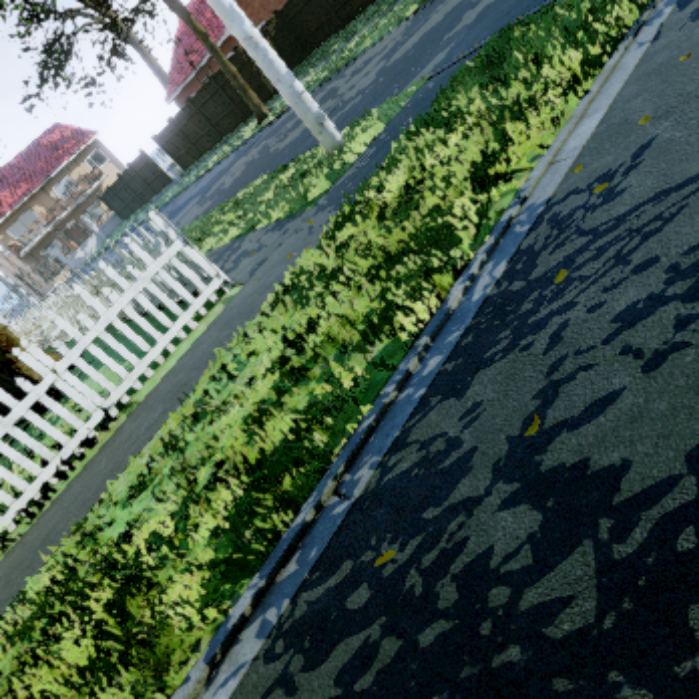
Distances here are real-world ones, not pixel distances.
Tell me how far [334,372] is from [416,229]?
57.8 inches

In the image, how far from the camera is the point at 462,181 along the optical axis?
4.86 metres

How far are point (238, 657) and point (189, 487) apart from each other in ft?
5.39

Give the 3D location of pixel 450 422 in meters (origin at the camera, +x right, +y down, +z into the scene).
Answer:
(0.46, 0.33, 2.81)

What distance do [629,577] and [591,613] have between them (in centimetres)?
15

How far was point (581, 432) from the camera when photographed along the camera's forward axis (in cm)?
220

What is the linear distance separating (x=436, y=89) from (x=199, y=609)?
6.86m

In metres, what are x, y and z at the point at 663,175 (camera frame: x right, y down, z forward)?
(1.51, -0.82, 3.06)

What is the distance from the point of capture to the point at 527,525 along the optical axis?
6.78 feet

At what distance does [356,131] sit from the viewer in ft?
29.0

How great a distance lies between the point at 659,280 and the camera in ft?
8.24

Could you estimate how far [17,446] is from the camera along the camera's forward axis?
9406mm

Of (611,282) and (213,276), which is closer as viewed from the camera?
(611,282)

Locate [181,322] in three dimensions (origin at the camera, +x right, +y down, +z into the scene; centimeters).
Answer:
(-185, -27, 738)

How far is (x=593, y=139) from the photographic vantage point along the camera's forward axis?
3.92 metres

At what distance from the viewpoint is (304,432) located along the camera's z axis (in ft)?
11.2

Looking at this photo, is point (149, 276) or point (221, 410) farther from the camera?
point (149, 276)

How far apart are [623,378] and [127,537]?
3.32 m

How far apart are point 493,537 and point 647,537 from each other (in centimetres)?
55

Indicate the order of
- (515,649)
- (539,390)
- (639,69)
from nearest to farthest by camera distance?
1. (515,649)
2. (539,390)
3. (639,69)

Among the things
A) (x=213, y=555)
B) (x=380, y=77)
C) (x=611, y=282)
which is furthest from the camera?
(x=380, y=77)

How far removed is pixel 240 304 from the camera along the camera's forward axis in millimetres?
6852

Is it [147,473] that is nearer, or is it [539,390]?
[539,390]
